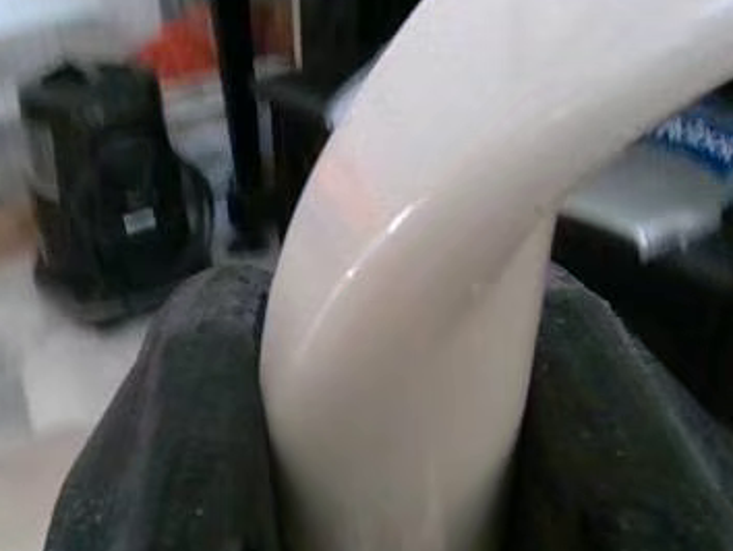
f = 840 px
Point <249, 411> is at a depth of 6.5 cm.
Seen from the camera, point <618, 218> lies at a depth of 71.6 cm.
The depth at point <264, 404> is 6.6 cm.
The estimated depth of point <292, 392> from the camera is 6.2 cm.
